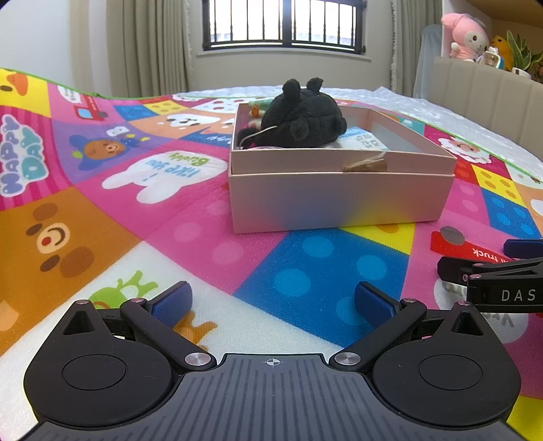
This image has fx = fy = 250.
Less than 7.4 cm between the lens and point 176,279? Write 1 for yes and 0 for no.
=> 0
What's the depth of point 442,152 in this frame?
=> 18.6 cm
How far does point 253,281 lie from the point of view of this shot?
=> 15.1 cm
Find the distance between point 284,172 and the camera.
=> 16.4 cm
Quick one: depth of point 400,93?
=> 171.2 cm
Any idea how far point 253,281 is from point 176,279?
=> 4.9 cm
